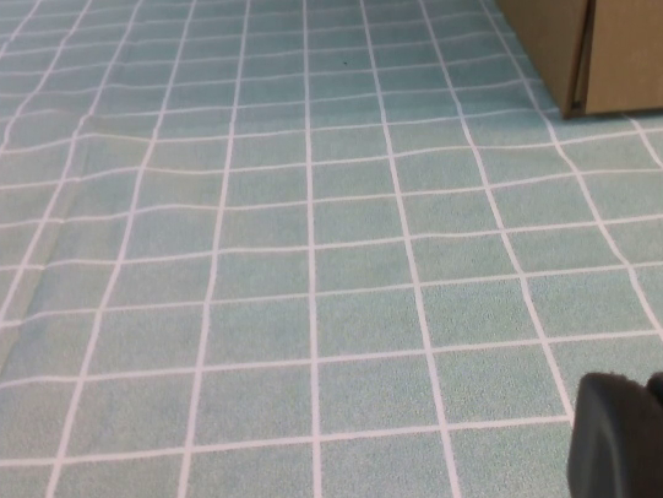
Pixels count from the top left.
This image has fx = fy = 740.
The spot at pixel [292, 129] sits 0.467 m from the camera.
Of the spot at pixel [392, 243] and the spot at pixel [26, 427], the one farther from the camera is the spot at pixel [392, 243].
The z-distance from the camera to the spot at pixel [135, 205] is 0.410 m.
